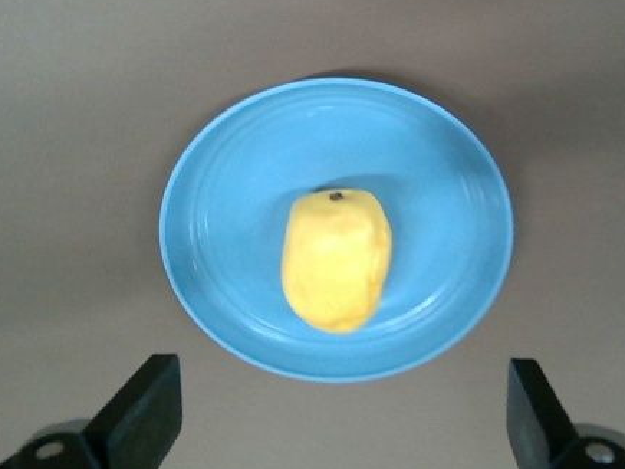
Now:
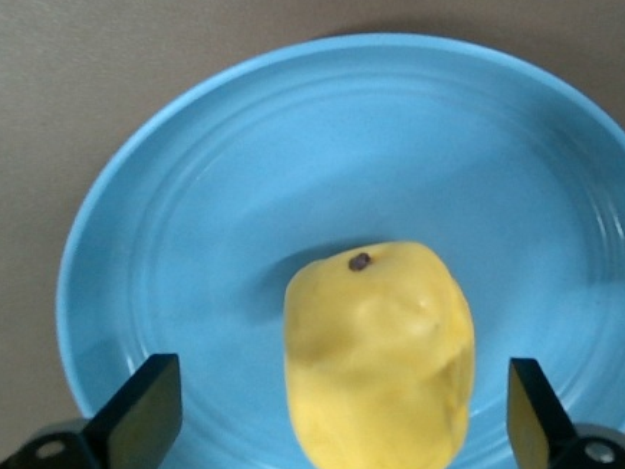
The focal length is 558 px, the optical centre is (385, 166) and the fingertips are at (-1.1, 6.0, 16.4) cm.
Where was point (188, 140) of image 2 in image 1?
[245, 119]
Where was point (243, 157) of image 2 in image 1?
[275, 131]
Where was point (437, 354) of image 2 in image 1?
[368, 252]
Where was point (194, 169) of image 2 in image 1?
[246, 134]
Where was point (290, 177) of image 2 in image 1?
[302, 145]
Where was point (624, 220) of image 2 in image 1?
[485, 193]
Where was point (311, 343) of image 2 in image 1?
[303, 234]
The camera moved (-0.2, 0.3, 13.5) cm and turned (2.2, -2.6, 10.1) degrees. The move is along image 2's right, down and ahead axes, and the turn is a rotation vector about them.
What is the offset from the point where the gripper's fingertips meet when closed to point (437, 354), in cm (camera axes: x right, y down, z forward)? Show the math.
Same point in image 1: (368, 252)
Lens distortion: small
Corrected for the turn = (368, 252) rotated by (-2.2, 2.6, -10.1) degrees = (411, 273)
Parallax in y = 273 - 354 = -81 px
Pixels from centre = 273 - 166 = 107 px
Depth = (focal length * move down - pixels from centre * move ahead) / parallax = (558 * 0.3 - 107 * 13.5) / (-81) = (167.4 - 1444.5) / (-81) = -1277.1 / (-81) = 15.8 cm
Right of the camera = (x - centre x) * depth / focal length = (437 - 385) * 15.8 / 558 = 1.5 cm
Down from the camera = (y - centre y) * depth / focal length = (354 - 166) * 15.8 / 558 = 5.3 cm
From the fingertips = (right, down, depth) - fingertips = (1.5, 5.3, 15.8) - (-1.1, 6.0, 16.4) = (2.6, -0.7, -0.6) cm
If I closed now, would that point be between the fingertips? maybe
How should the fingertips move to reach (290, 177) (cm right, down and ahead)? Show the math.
Same point in image 1: (302, 145)
Lens distortion: small
Corrected for the turn = (302, 145) rotated by (-2.2, 2.6, -10.1) degrees = (327, 179)
Parallax in x = 327 - 290 = 37 px
Pixels from centre = 327 - 385 = -58 px
Depth = (focal length * move right - pixels from centre * move ahead) / parallax = (558 * (-0.2) - (-58) * 13.5) / 37 = (-111.6 - (-783)) / 37 = 671.4 / 37 = 18.1 cm
Right of the camera = (x - centre x) * depth / focal length = (290 - 385) * 18.1 / 558 = -3.1 cm
Down from the camera = (y - centre y) * depth / focal length = (177 - 166) * 18.1 / 558 = 0.4 cm
From the fingertips = (right, down, depth) - fingertips = (-3.1, 0.4, 18.1) - (-1.1, 6.0, 16.4) = (-2.0, -5.6, 1.7) cm
If I closed now, would that point be between the fingertips? no
